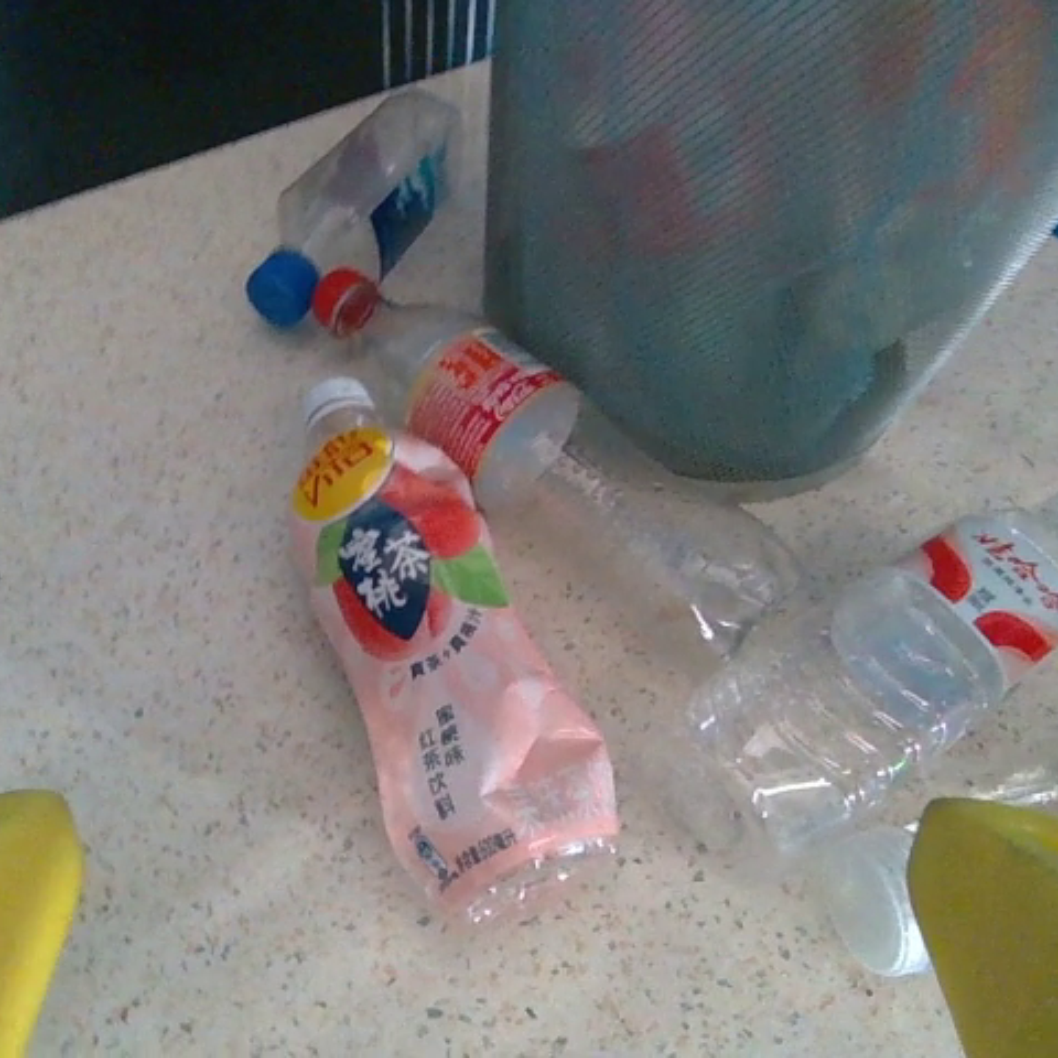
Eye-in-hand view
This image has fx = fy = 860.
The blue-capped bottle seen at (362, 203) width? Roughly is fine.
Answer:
Somewhere near 0.06 m.
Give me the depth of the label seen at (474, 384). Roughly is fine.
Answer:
The depth is 0.34 m.
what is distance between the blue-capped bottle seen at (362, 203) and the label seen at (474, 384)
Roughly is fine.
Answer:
Best guess: 0.14 m.
